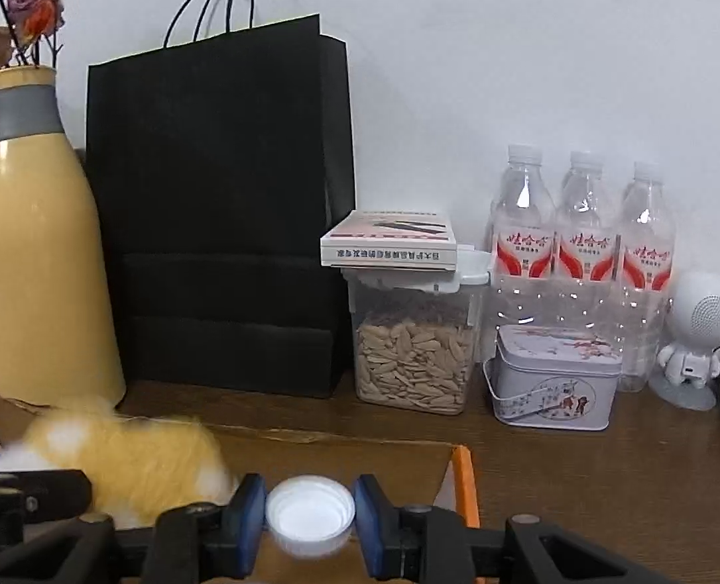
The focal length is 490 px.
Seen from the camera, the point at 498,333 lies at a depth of 423 millimeters.
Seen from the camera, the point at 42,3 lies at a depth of 284 millimeters.
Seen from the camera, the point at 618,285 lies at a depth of 422 millimeters.
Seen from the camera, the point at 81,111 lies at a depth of 524 millimeters.
